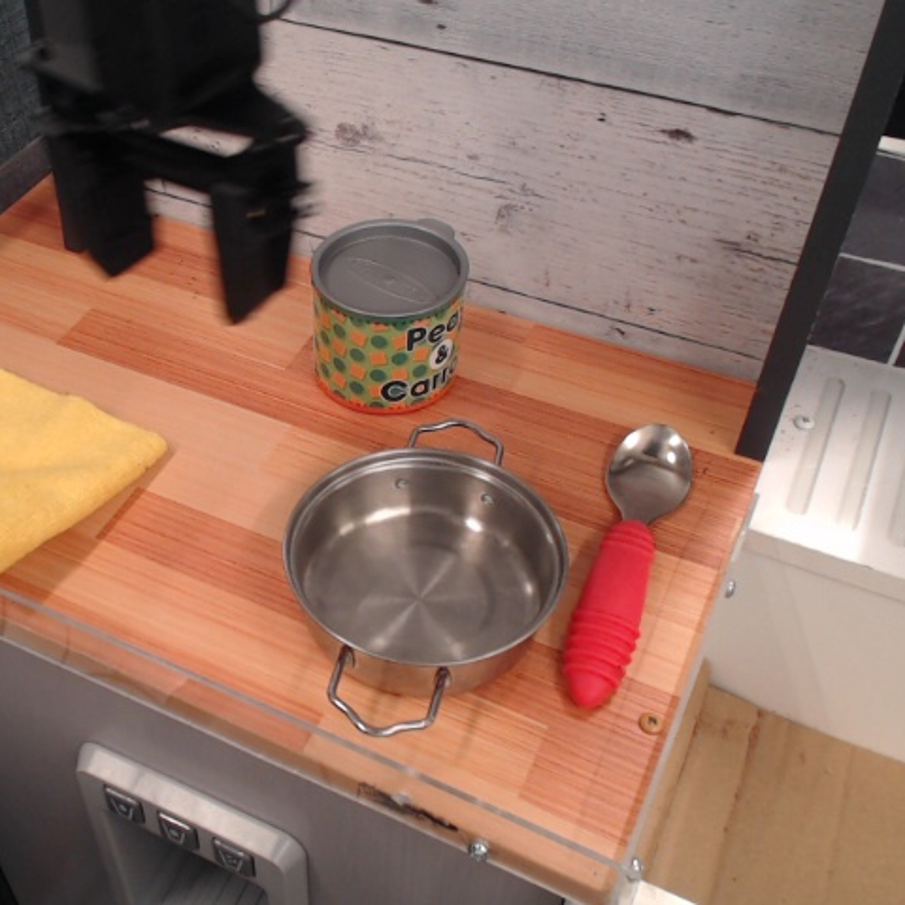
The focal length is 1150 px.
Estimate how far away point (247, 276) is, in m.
0.341
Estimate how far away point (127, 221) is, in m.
0.387
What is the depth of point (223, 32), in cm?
32.7
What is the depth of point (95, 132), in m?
0.353
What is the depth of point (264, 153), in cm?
32.5
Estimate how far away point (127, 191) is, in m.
0.382
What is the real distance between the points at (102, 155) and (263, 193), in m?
0.064
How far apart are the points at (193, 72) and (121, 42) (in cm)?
2.1
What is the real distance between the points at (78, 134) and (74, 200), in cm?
2.2
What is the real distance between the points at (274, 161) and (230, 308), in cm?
5.2
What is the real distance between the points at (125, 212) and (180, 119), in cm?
7.1
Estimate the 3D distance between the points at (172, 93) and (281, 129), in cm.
3.3
